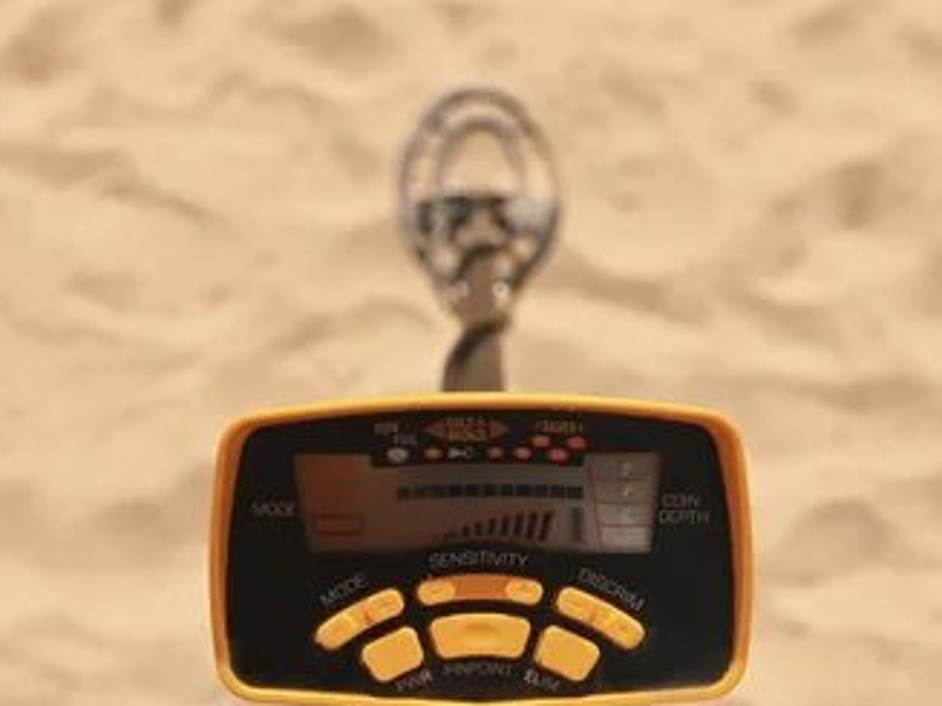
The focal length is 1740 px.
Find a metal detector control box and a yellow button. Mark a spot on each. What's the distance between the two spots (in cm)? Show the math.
Metal detector control box: at (482, 554), depth: about 50.2 cm
Yellow button: at (479, 589), depth: about 50.1 cm
Gap across the image: about 1.0 cm
Depth gap = 50.2 - 50.1 = 0.1 cm
Distance = sqrt(gap across the image^2 + depth gap^2) = sqrt(1.0^2 + 0.1^2) = 1.0 cm
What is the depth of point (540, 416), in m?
0.496
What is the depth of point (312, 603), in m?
0.500
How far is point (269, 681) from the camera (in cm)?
49.8
